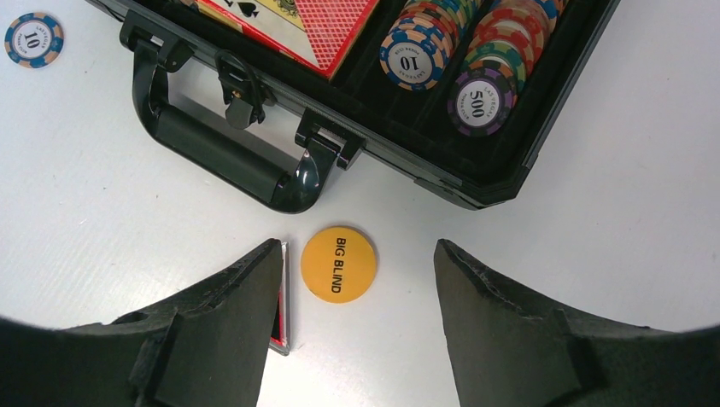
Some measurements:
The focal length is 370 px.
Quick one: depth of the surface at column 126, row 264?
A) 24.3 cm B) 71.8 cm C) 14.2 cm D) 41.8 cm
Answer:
A
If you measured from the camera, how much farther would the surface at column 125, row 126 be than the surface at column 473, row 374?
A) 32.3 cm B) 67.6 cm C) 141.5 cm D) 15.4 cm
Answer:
D
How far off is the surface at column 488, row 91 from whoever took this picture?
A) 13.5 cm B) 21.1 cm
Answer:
B
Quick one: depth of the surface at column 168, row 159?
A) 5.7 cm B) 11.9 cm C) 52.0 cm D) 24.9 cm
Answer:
D
